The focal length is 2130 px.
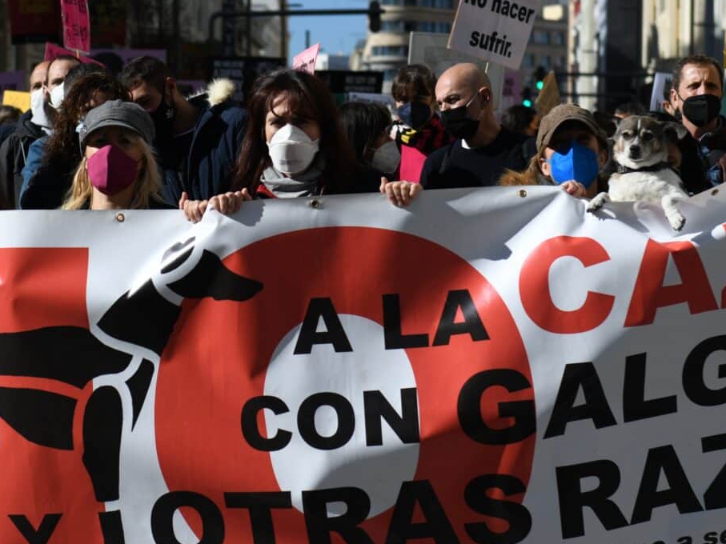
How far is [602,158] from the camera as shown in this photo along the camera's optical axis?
24.2 ft

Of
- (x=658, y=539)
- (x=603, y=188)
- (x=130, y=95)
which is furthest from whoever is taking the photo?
(x=130, y=95)

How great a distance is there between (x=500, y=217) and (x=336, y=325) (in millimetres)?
543

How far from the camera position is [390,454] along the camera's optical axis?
5.74m

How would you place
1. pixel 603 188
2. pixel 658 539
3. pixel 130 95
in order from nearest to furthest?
pixel 658 539
pixel 603 188
pixel 130 95

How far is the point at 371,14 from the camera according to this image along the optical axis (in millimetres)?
50940

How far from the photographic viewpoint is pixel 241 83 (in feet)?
126

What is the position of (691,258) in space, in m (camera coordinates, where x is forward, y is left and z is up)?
(5.84, -0.89, 0.04)

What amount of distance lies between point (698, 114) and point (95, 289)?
2898mm

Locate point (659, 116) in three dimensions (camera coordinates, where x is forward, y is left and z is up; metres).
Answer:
(6.83, -0.94, 0.50)

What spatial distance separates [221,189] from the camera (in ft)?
24.8

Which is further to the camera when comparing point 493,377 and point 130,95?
point 130,95

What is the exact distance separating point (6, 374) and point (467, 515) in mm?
1317

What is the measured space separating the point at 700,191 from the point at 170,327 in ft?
5.82

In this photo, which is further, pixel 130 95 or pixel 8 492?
pixel 130 95

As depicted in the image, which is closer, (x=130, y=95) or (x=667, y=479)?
(x=667, y=479)

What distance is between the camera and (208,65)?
48.1m

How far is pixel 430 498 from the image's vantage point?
573 centimetres

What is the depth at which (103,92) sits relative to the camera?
7615 mm

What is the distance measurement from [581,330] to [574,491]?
43cm

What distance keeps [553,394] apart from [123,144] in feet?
4.58

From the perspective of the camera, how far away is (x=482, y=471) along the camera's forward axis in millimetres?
5742

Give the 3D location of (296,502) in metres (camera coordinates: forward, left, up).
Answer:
(5.73, 0.18, -0.62)
